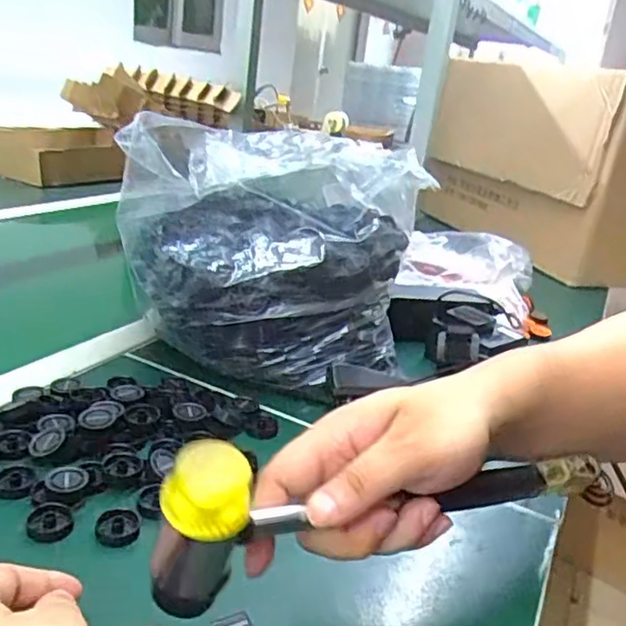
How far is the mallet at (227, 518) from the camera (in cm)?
31.2
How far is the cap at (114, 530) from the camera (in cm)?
38.0
